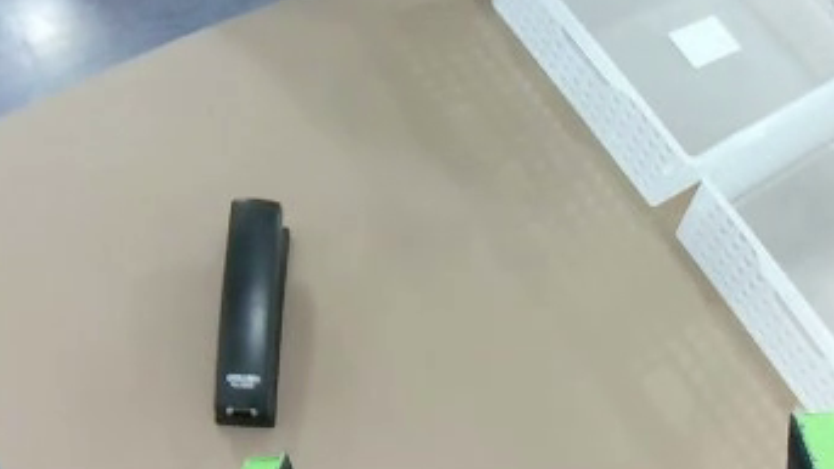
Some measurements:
**Does the width of the black stapler exceed 1.6cm? Write 1 for yes and 0 for no.**
1

**How long is the black stapler please?**
11.7cm.

